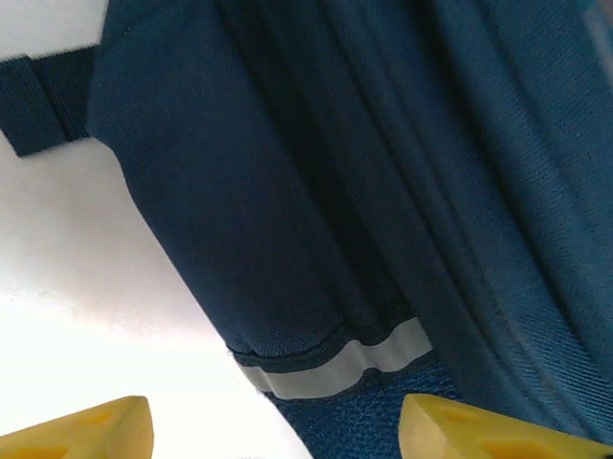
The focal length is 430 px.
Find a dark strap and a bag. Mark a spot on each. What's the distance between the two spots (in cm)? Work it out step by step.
Dark strap: pixel (35, 97), depth ~ 12.0 cm
Bag: pixel (372, 182), depth ~ 11.2 cm
Gap across the image ~ 9.8 cm
Depth gap = 12.0 - 11.2 = 0.8 cm
Total distance = sqrt(gap across the image**2 + depth gap**2) = sqrt(9.8**2 + 0.8**2) = 9.8 cm
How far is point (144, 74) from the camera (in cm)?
11.1
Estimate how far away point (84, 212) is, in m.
0.131
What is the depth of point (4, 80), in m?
0.117
